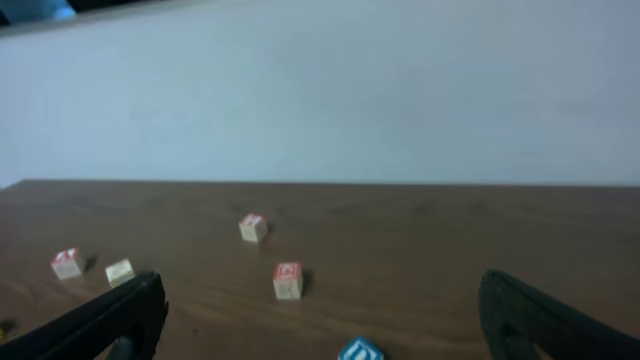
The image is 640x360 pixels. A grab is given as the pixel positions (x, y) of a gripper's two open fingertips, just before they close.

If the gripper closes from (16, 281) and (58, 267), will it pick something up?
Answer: No

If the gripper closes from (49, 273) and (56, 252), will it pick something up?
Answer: No

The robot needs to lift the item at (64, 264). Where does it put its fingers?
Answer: [[51, 276], [91, 263]]

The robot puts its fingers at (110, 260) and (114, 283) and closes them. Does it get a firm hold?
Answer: No

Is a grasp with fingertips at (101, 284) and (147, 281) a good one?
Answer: Yes

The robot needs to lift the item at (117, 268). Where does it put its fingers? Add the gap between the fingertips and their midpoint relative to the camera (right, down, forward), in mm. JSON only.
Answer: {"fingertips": [[105, 292], [144, 273]], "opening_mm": 50, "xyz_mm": [-263, 143, 442]}

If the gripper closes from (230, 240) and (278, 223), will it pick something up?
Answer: Yes

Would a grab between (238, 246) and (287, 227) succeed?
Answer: No

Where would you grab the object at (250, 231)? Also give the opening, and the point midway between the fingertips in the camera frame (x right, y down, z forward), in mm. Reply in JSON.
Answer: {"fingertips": [[236, 236], [272, 226]], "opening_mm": 58, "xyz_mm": [-99, 84, 517]}

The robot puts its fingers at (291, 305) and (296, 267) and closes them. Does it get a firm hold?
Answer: Yes

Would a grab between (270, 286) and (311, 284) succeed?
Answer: Yes

